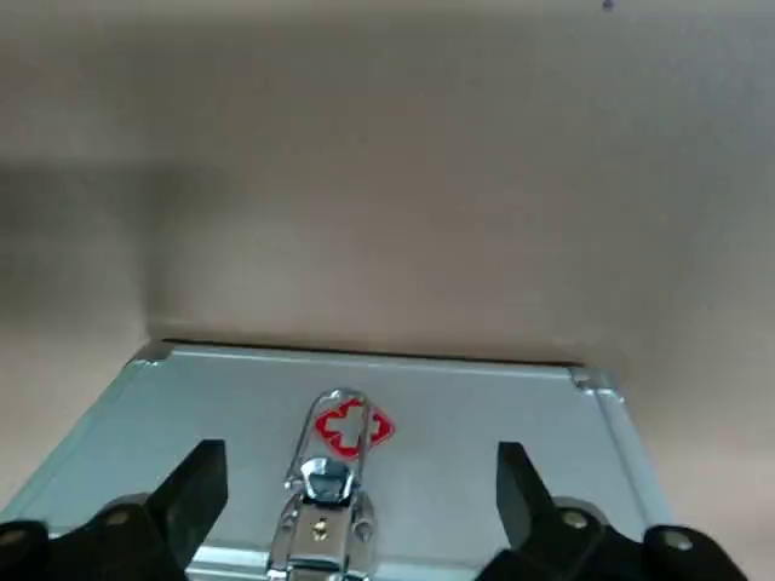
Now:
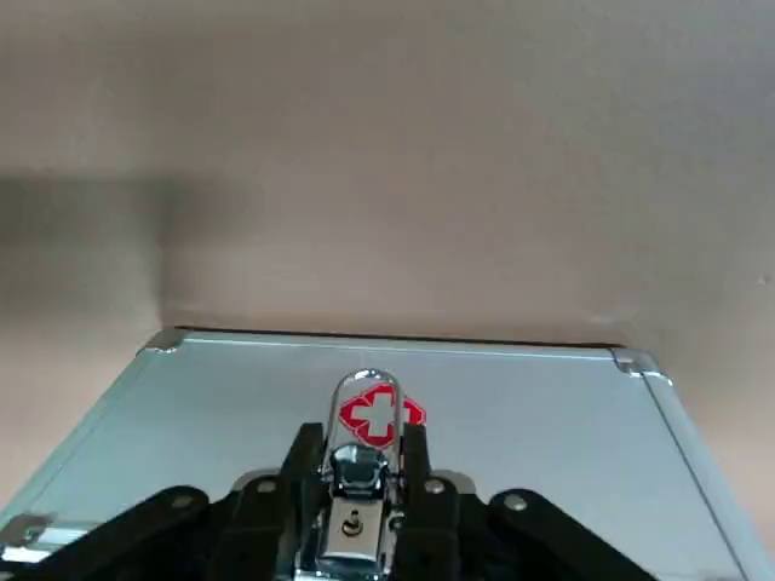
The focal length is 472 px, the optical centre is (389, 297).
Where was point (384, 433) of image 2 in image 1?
[354, 445]
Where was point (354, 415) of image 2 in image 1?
[327, 427]
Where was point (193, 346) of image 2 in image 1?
[178, 359]
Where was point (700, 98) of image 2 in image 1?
[645, 147]
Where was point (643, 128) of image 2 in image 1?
[595, 171]
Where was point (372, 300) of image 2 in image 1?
[348, 318]
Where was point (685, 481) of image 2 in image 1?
[624, 492]
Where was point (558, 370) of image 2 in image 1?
[519, 387]
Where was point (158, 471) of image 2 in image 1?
[144, 479]
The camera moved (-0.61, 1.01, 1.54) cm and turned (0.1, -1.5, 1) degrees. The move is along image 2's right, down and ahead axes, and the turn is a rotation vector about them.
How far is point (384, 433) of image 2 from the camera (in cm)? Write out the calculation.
Match in image 1: (354, 445)
Lens distortion: small
With the camera's turn undone = (354, 445) rotated by (-0.1, 1.5, -1) degrees = (369, 446)
Parallax in x = 369 − 384 = -15 px
Pixels from centre = 369 − 389 = -20 px
Depth = (focal length × move right − pixels from centre × move ahead) / parallax = (472 × (-0.61) − (-20) × 1.54) / (-15) = (-287.92 − (-30.8)) / (-15) = -257.12 / (-15) = 17.1 cm
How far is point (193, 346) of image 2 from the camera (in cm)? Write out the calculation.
Match in image 1: (178, 359)
Lens distortion: small
With the camera's turn undone = (178, 359) rotated by (-0.1, 1.5, -1) degrees = (194, 363)
Parallax in y = 363 − 346 = 17 px
Pixels from centre = 363 − 297 = 66 px
Depth = (focal length × move down − pixels from centre × move ahead) / parallax = (472 × 1.01 − 66 × 1.54) / 17 = (476.72 − 101.64) / 17 = 375.08 / 17 = 22.1 cm
